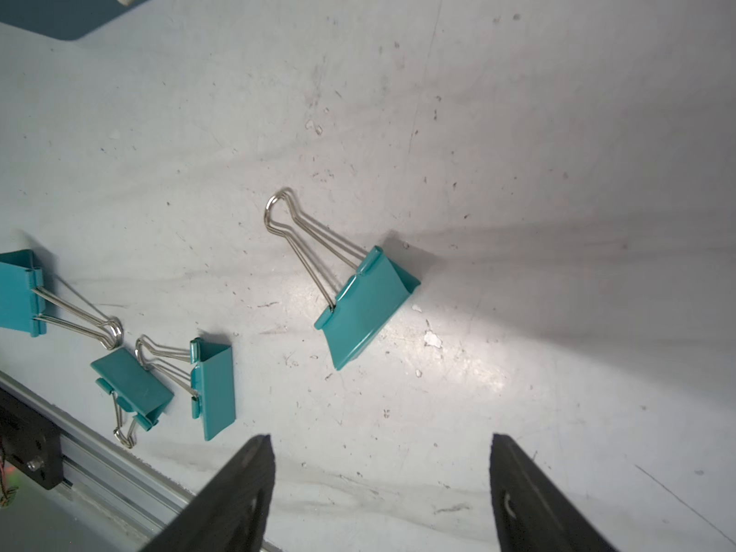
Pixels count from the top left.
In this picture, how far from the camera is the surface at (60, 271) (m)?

0.228 metres.

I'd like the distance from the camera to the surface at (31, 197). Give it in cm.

21.9 centimetres.

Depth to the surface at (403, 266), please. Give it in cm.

13.8 centimetres.

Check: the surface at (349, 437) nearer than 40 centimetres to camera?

Yep.

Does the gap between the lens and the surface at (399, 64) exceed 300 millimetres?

Nope.

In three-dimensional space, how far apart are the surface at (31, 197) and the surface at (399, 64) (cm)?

26.0 centimetres.

